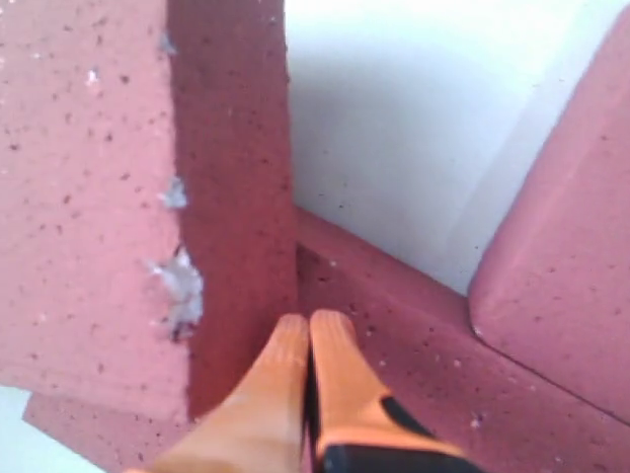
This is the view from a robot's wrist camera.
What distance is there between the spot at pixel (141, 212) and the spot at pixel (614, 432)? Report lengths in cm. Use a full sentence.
The direct distance between the spot at pixel (141, 212) and the spot at pixel (614, 432) works out to 15.3 centimetres.

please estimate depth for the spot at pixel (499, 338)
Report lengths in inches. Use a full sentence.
Looking through the camera, the spot at pixel (499, 338) is about 6.2 inches away.

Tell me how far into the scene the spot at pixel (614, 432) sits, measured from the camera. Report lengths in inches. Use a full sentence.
Relative to the camera, the spot at pixel (614, 432) sits at a depth of 6.2 inches.

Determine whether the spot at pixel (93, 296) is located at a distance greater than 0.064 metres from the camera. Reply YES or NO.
YES

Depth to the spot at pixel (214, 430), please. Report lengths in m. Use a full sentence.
The range from the camera to the spot at pixel (214, 430) is 0.071 metres.

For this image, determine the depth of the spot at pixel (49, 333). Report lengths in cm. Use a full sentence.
The camera is separated from the spot at pixel (49, 333) by 11.3 centimetres.

